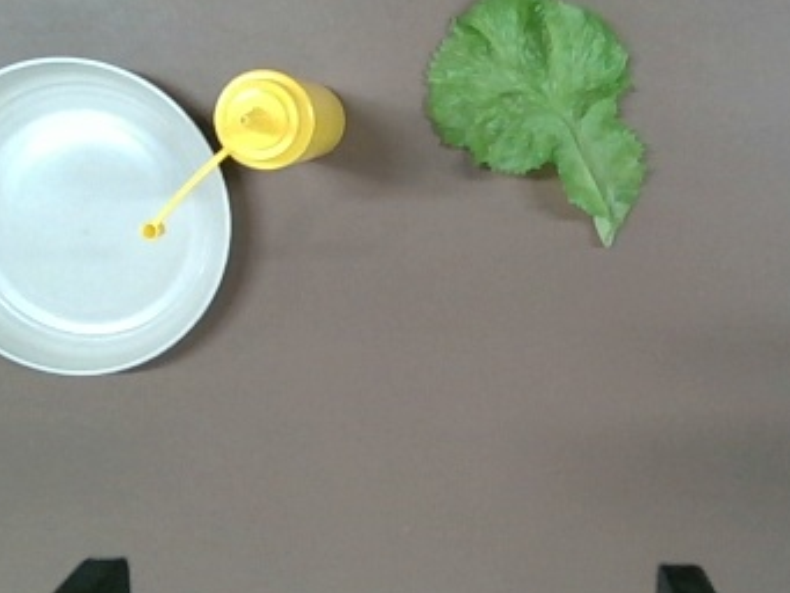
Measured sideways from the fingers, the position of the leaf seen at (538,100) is 6.3 cm right.
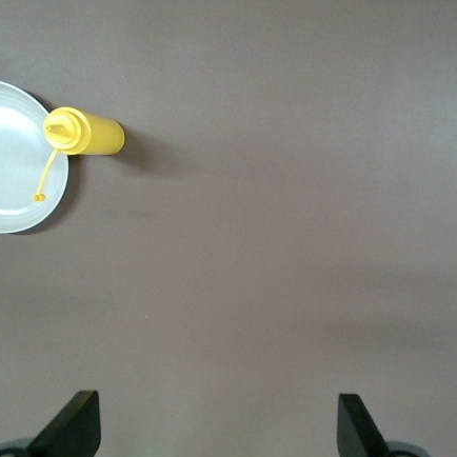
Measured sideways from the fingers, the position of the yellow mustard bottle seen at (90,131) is 15.3 cm left.
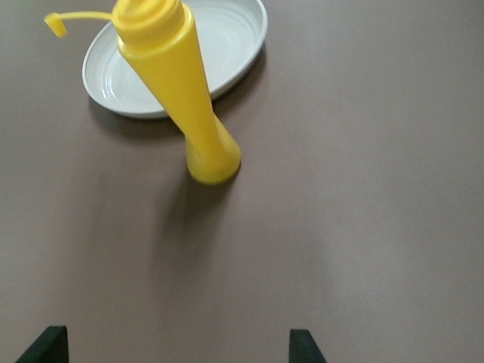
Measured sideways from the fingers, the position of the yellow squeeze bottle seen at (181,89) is 0.3 cm left.
